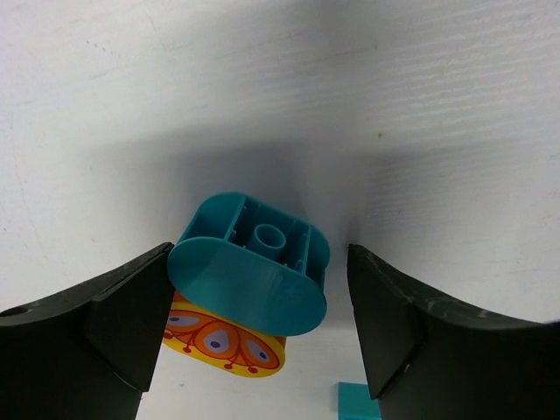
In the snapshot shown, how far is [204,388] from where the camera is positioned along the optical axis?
0.785 feet

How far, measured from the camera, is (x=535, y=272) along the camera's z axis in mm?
140

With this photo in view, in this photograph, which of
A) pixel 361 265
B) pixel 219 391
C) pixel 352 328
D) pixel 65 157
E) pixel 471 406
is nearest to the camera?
pixel 471 406

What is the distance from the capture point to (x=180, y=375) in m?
0.235

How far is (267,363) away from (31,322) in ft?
0.340

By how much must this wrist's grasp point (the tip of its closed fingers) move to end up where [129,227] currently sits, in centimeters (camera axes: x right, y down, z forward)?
(-6.4, -1.0, 1.5)

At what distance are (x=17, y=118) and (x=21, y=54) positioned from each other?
2.8cm

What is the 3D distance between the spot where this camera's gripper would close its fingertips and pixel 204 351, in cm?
5.2

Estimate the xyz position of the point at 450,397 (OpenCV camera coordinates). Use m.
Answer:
(0.034, 0.036, 0.066)

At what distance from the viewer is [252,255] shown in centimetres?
11.6

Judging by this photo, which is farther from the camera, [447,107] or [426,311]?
[447,107]

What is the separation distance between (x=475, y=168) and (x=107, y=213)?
156 mm

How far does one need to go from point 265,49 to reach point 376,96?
0.039 metres

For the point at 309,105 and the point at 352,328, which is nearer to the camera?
the point at 309,105

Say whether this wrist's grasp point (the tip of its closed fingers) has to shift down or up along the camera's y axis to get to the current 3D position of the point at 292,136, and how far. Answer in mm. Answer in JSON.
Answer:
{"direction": "up", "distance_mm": 45}

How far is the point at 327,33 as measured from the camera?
0.105 metres

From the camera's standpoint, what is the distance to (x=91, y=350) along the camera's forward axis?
8.1 cm

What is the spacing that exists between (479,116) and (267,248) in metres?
0.082

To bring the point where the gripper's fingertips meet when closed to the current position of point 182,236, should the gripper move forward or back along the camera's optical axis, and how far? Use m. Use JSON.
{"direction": "back", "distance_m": 0.023}

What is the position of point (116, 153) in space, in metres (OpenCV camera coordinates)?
(-0.065, -0.025, 0.142)

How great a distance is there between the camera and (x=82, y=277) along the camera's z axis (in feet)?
0.632

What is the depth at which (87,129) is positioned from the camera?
0.453 ft

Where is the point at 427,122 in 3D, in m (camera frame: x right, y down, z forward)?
(0.051, -0.030, 0.114)

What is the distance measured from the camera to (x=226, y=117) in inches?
4.94

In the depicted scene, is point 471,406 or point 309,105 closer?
point 471,406

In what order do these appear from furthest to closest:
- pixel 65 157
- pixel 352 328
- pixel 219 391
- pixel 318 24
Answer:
1. pixel 219 391
2. pixel 352 328
3. pixel 65 157
4. pixel 318 24

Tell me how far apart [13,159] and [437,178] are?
7.08 inches
